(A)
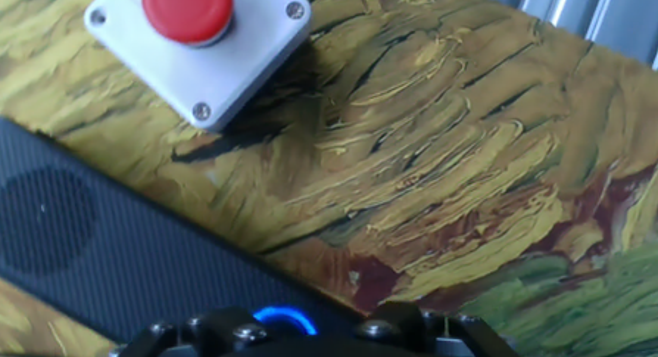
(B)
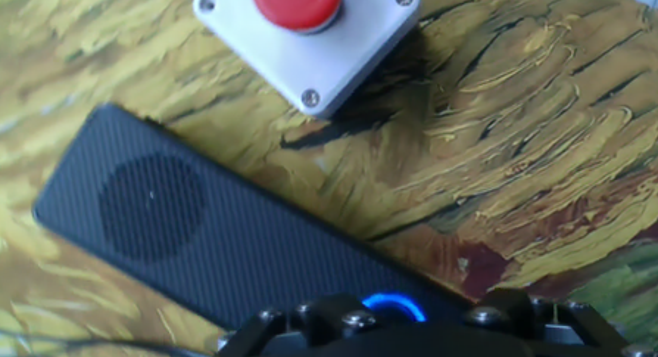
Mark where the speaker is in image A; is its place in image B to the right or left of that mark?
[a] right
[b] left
a
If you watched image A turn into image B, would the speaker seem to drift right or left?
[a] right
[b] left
a
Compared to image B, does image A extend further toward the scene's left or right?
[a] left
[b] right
b
